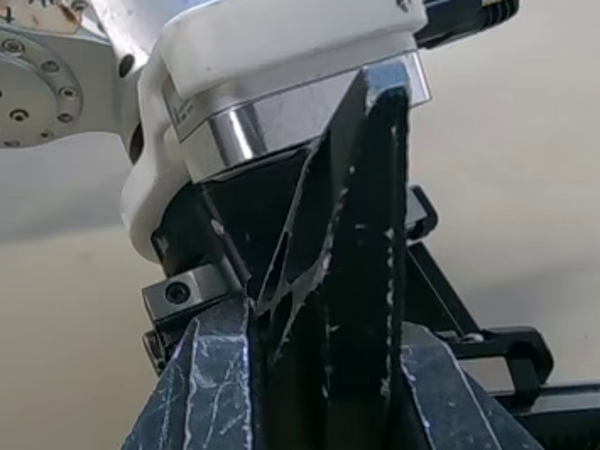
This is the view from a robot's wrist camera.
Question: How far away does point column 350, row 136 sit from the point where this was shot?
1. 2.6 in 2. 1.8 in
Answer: 1.

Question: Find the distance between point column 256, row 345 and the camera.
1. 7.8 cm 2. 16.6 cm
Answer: 1.

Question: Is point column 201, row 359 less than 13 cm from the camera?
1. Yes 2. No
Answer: 1.

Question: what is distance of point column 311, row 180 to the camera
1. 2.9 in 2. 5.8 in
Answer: 1.

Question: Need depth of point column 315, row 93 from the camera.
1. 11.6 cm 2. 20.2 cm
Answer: 1.

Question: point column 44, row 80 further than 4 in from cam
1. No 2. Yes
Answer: 2.

